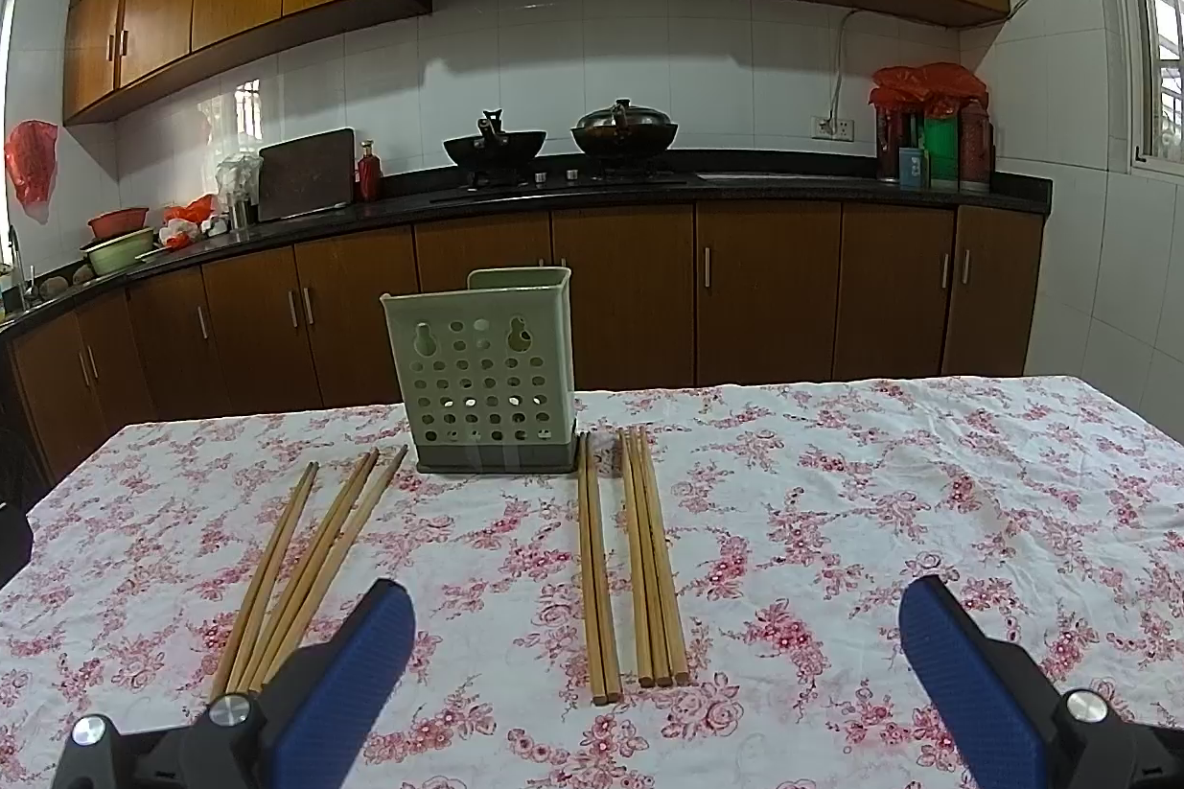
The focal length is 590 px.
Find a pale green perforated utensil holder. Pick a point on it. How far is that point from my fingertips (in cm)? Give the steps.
Where the fingertips would meet: at (663, 585), depth ≈ 12.9 cm
Pale green perforated utensil holder: at (483, 357), depth ≈ 39.8 cm
Forward = object depth − fingertip depth = 39.8 − 12.9 = 26.9 cm
Right of the fingertips ≈ -12.3 cm
Down from the fingertips ≈ -8.2 cm
Distance = √(forward² + right² + down²) = √(26.9² + (-12.3)² + (-8.2)²) = 30.7 cm
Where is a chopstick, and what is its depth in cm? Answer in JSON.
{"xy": [239, 646], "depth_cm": 25.5}
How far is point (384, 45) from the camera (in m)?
1.640
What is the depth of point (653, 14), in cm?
170.3
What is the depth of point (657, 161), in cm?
190.3
